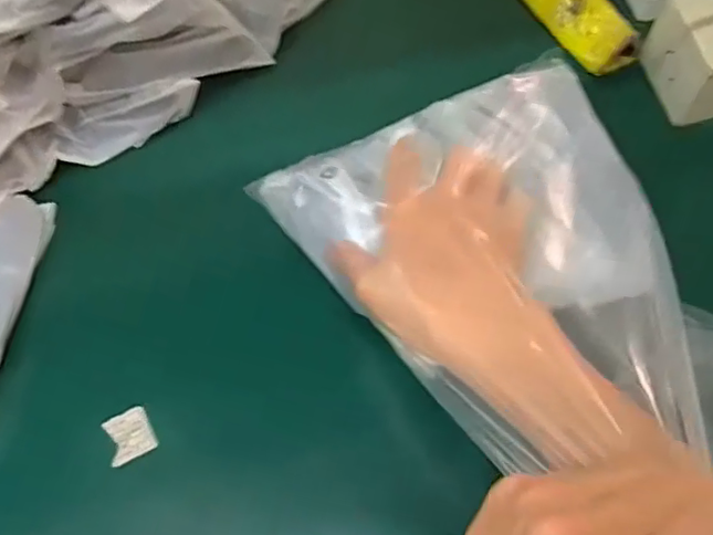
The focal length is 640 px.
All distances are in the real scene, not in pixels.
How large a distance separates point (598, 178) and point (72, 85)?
0.365 meters

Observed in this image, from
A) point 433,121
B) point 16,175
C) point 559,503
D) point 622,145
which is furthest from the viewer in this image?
point 622,145

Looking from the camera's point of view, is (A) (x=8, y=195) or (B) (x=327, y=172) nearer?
(B) (x=327, y=172)

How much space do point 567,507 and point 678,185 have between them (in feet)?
1.283

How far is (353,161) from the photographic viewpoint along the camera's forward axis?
382 mm

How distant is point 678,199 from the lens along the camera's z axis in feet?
1.607

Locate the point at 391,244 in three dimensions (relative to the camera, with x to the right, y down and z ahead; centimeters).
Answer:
(1.8, -1.1, 31.8)

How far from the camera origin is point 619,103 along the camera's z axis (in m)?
0.506

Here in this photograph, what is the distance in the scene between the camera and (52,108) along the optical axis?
1.496 feet

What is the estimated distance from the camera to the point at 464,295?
0.298 metres

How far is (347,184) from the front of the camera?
36.5 centimetres

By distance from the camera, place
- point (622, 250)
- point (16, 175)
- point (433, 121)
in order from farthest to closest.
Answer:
point (16, 175)
point (433, 121)
point (622, 250)

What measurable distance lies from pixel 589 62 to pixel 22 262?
432 millimetres

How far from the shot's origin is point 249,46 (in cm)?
50.0

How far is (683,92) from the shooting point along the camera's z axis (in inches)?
18.01

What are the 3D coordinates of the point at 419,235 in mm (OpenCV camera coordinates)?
(32, -15, 313)

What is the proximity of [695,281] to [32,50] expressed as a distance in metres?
0.510

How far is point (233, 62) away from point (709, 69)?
33.5cm

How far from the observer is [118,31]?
1.522ft

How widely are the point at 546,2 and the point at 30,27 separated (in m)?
0.374

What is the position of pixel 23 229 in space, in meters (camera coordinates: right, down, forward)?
(-0.220, -0.024, 0.441)

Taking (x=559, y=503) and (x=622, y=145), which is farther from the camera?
(x=622, y=145)

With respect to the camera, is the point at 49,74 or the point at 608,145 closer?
the point at 608,145
